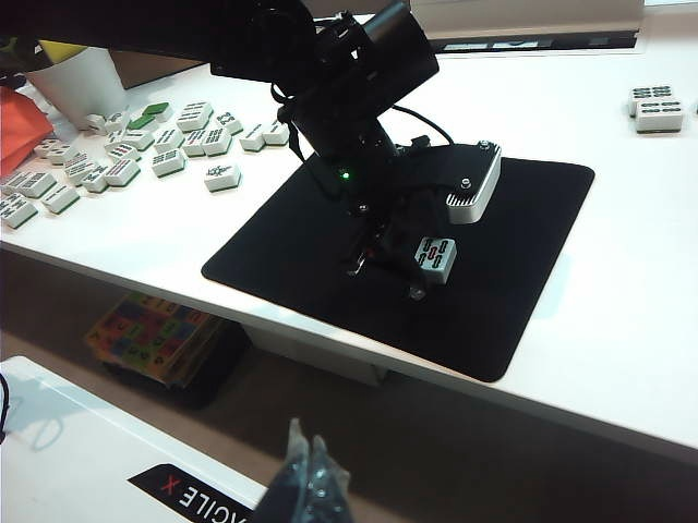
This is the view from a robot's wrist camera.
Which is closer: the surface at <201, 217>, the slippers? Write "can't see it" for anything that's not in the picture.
can't see it

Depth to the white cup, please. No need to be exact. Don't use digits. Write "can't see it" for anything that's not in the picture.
Ninety-one centimetres

